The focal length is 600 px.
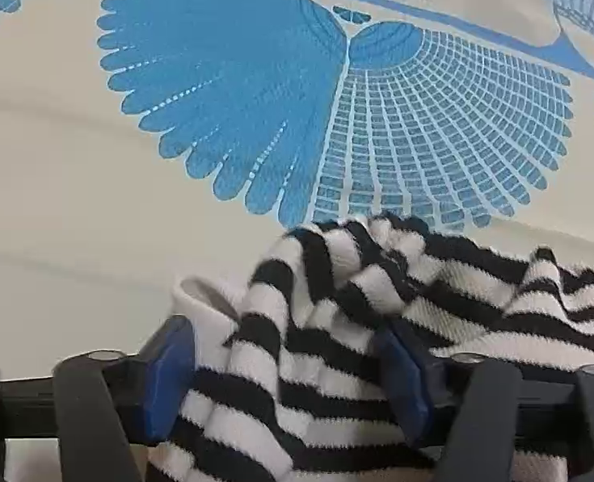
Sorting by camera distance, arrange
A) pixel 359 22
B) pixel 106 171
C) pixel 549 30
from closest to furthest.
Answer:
pixel 106 171
pixel 359 22
pixel 549 30

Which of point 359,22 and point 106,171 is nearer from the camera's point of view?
point 106,171

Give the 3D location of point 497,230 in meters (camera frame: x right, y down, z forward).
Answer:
(0.092, -0.004, 0.263)

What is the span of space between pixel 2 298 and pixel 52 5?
162 millimetres

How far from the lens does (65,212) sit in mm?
223

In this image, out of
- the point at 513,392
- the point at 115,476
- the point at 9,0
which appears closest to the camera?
the point at 115,476

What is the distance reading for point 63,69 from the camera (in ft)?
0.839

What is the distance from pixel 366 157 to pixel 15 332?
16.8cm

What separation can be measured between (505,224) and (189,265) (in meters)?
0.145

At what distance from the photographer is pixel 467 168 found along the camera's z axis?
280 mm

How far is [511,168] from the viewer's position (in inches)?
11.27

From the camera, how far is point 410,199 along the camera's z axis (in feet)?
0.863

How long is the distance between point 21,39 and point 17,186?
3.43 inches

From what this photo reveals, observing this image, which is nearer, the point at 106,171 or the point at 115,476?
the point at 115,476

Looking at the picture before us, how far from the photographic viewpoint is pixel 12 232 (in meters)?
0.213

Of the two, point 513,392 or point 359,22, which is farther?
point 359,22

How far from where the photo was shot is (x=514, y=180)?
0.282m

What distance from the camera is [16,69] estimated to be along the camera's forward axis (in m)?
0.250

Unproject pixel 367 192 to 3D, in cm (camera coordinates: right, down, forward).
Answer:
(3.1, -2.1, 26.0)

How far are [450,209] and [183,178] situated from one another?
120 mm

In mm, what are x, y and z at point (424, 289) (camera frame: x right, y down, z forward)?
(36, 14, 165)

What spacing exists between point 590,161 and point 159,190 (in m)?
0.231

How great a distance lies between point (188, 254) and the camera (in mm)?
227
